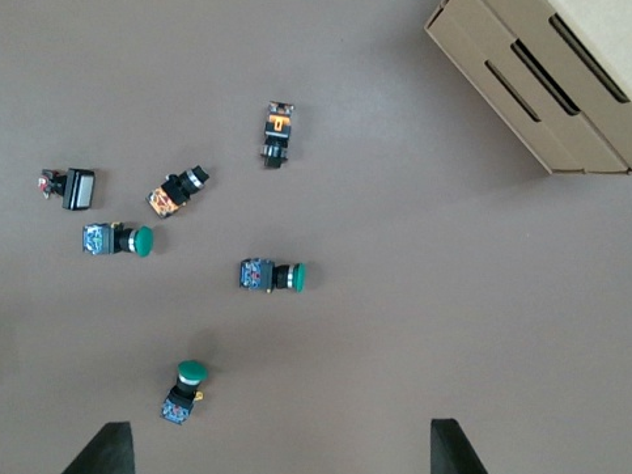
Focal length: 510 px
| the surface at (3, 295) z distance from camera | 662 mm |
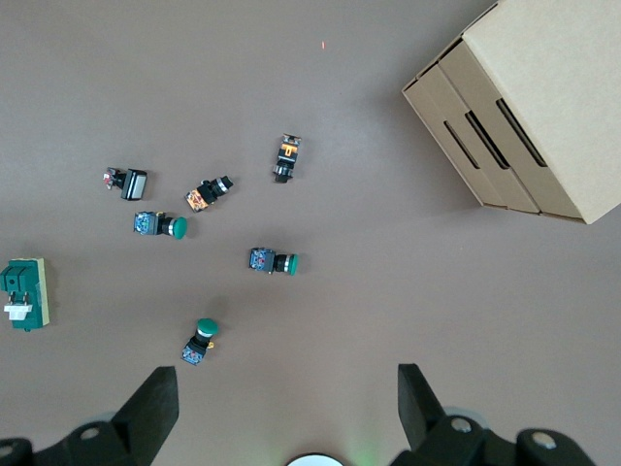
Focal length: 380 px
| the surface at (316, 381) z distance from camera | 695 mm |
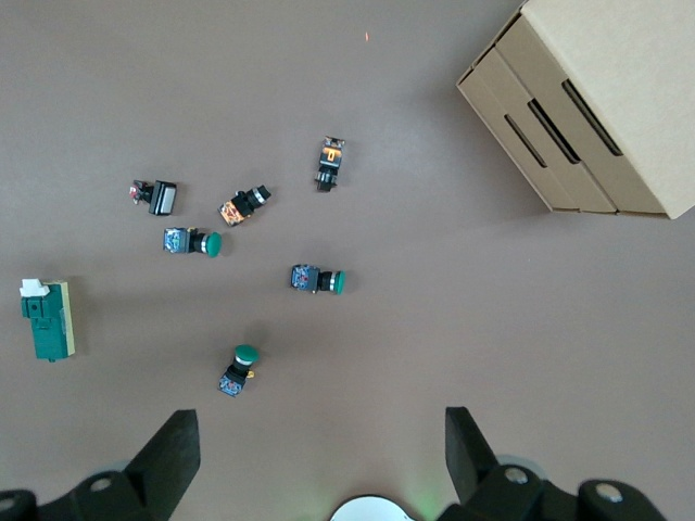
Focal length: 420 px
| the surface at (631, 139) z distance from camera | 380 mm |
